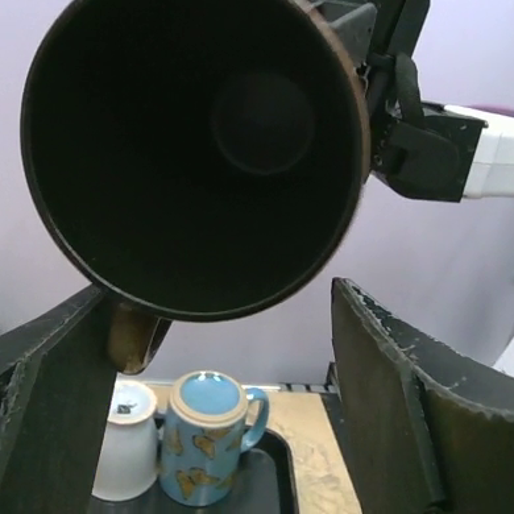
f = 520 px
What side-to-side motion aligns the claw with the mug at pixel (204, 435)?
(A) 42 millimetres left (B) 42 millimetres right
-> A
What is the depth gap between the gripper fingertips and the mug at pixel (204, 435), along the approach direction only?
(A) 85 millimetres (B) 140 millimetres
-> A
